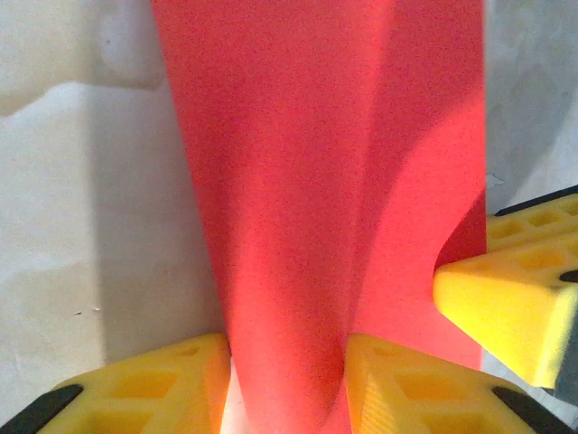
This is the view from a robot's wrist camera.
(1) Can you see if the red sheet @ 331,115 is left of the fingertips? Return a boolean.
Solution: False
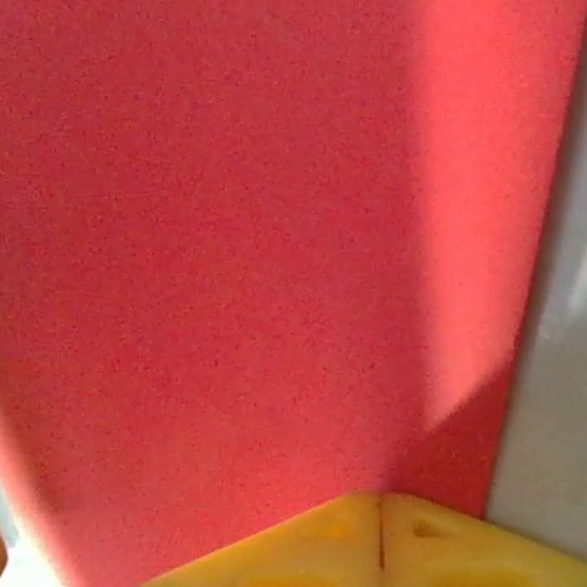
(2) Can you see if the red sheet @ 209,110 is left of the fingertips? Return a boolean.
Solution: True
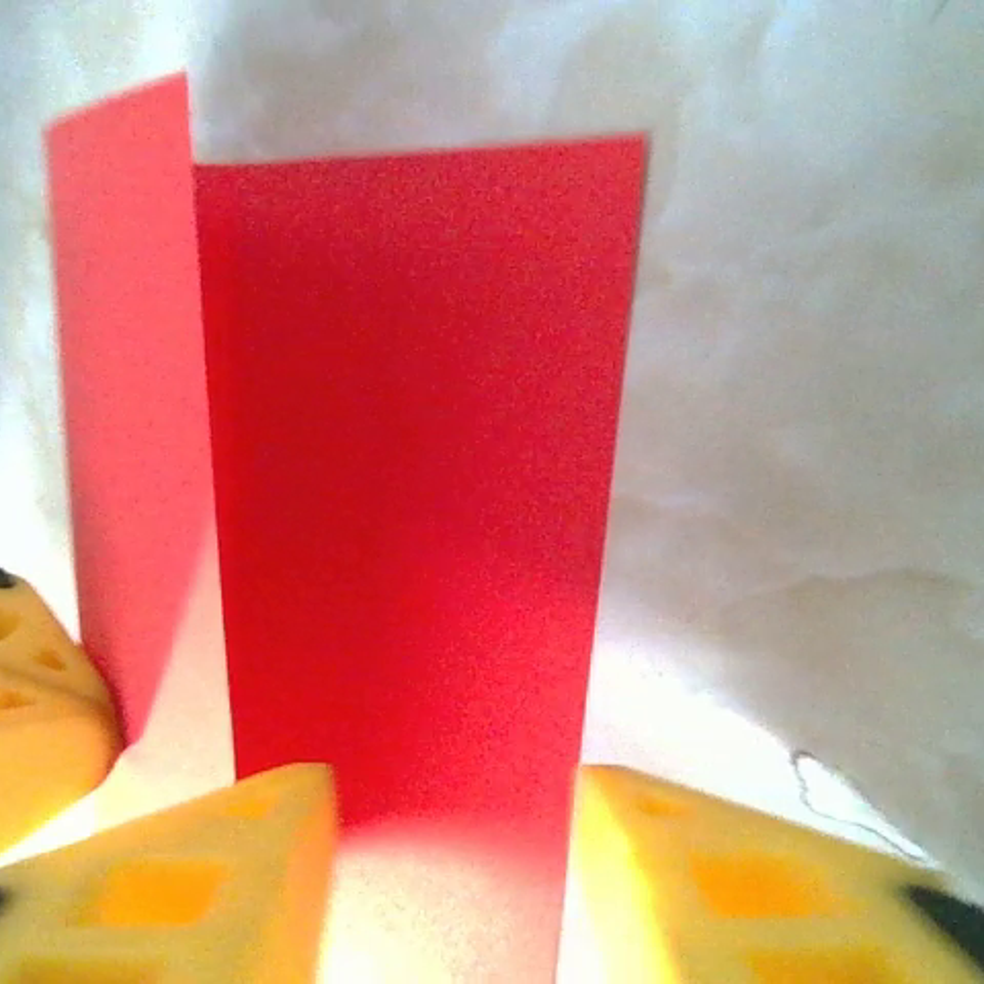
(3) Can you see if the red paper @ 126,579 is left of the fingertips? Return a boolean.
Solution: True
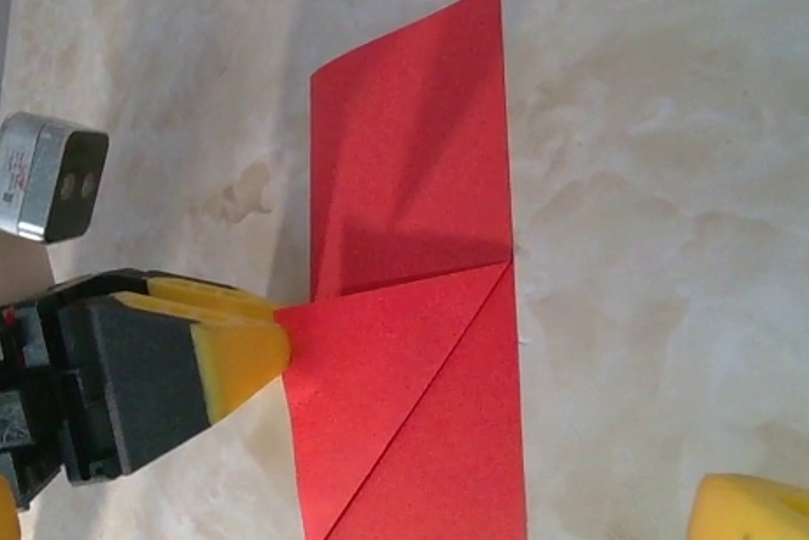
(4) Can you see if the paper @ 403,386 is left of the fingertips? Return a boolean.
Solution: False
